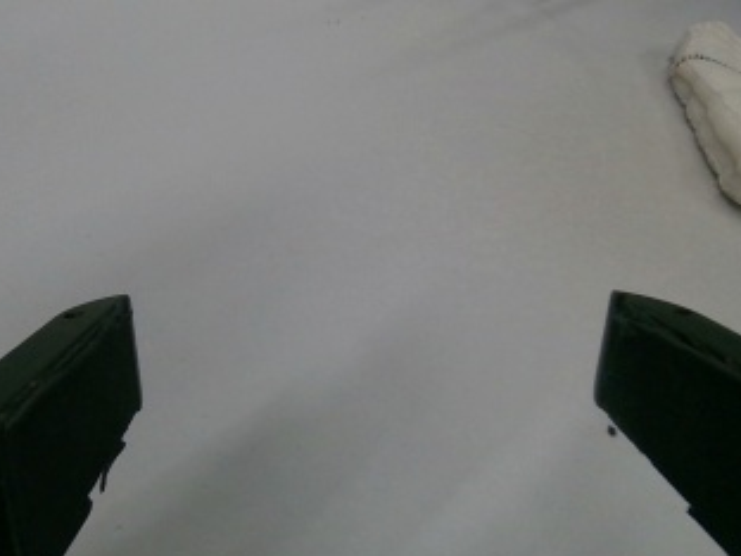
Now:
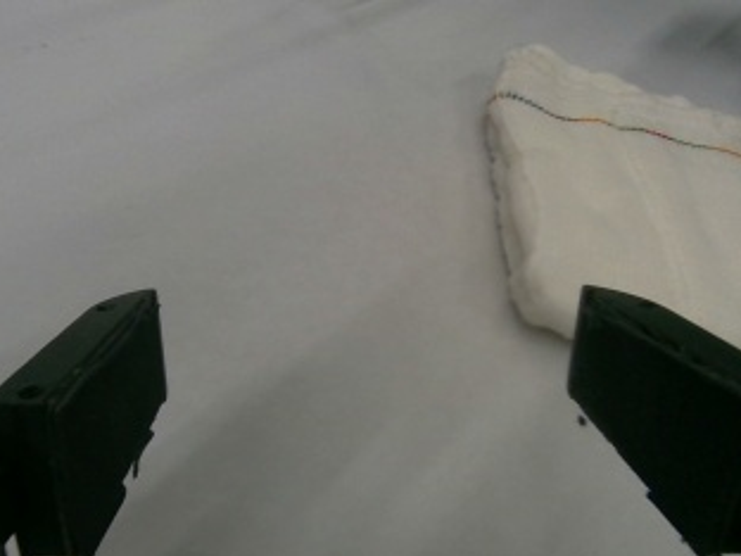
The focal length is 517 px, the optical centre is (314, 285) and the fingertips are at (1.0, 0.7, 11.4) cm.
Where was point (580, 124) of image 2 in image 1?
out of view
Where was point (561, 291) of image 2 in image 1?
out of view
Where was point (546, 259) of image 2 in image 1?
out of view
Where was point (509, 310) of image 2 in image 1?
[721, 198]
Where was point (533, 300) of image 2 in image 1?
out of view
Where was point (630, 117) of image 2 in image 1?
out of view
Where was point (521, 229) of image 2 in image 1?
[728, 141]
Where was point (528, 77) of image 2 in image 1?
[711, 44]
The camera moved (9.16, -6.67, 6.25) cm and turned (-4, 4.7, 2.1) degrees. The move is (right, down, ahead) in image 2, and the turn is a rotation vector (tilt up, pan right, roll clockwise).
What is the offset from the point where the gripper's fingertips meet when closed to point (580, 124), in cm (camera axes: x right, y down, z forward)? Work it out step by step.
Same point in image 1: out of view, so can't triangulate
Estimated depth: about 20.2 cm
Right of the camera = (x - centre x) * depth / focal length = (580 - 314) * 20.2 / 517 = 10.4 cm
Down from the camera = (y - centre y) * depth / focal length = (124 - 285) * 20.2 / 517 = -6.3 cm
From the fingertips = (right, down, depth) - fingertips = (10.4, -6.3, 20.2) - (1.0, 0.7, 11.4) = (9.4, -7.0, 8.8) cm
If I closed now, would that point be between the fingertips? no
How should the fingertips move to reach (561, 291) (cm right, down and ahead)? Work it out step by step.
Same point in image 1: out of view, so can't triangulate
Estimated depth: about 15.3 cm
Right of the camera = (x - centre x) * depth / focal length = (561 - 314) * 15.3 / 517 = 7.3 cm
Down from the camera = (y - centre y) * depth / focal length = (291 - 285) * 15.3 / 517 = 0.2 cm
From the fingertips = (right, down, depth) - fingertips = (7.3, 0.2, 15.3) - (1.0, 0.7, 11.4) = (6.3, -0.5, 3.9) cm
If I closed now, would that point be between the fingertips? no
